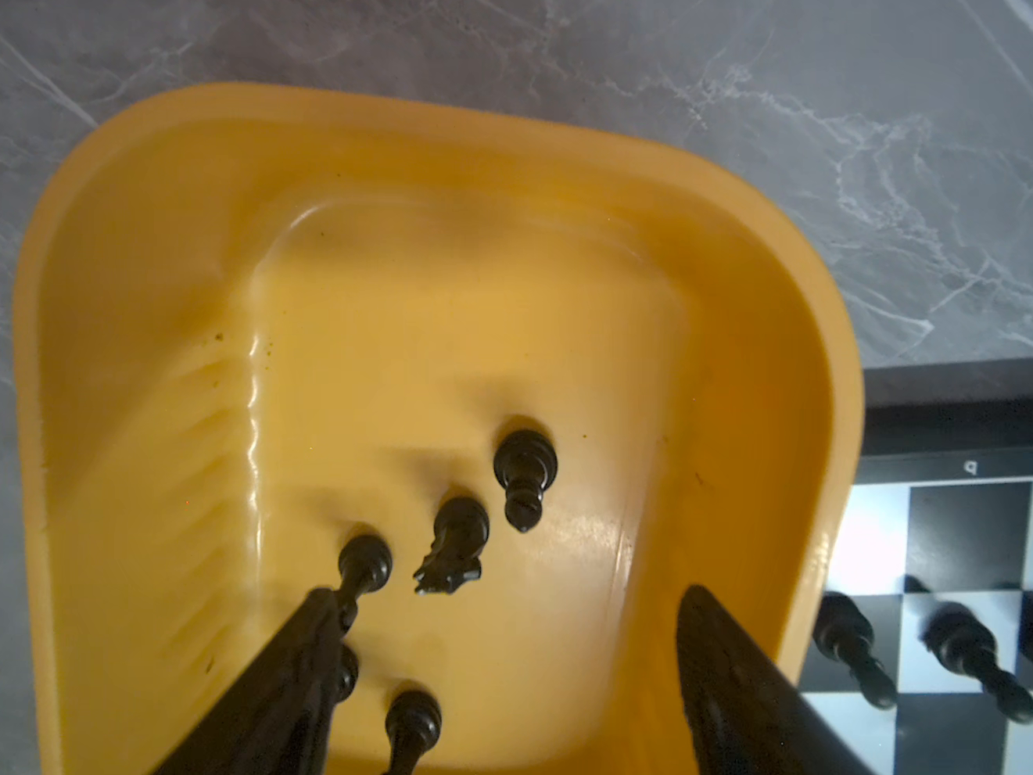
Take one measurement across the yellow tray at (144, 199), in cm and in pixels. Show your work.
Physical size ≈ 16.5 cm
Edges: (19, 440), (860, 440)
Size in pixels = 860 - 19 = 841 px
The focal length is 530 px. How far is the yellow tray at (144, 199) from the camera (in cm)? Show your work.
Distance = focal length · physical size / size in pixels = 530 · 16.5 / 841 = 10.4 cm
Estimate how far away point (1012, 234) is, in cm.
14.7
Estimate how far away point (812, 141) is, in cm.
14.6
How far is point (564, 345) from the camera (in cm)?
15.9
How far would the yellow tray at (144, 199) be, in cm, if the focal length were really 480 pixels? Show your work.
Distance = focal length · physical size / size in pixels = 480 · 16.5 / 841 = 9.4 cm
